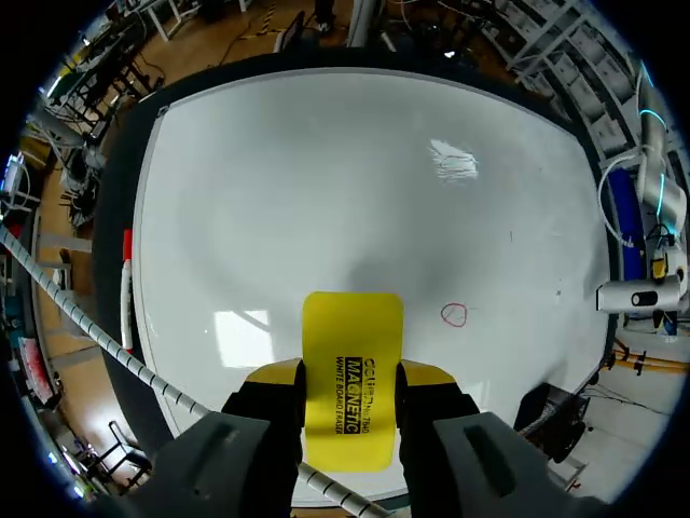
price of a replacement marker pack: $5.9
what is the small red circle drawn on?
the whiteboard
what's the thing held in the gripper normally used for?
wiping a whiteboard clean
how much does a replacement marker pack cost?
a replacement marker pack costs $5.9.
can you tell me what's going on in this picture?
a gripper is holding a yellow magnetic eraser over a whiteboard with a few marks on it, in a cluttered workshop or lab.
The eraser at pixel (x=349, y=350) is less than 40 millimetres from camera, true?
no
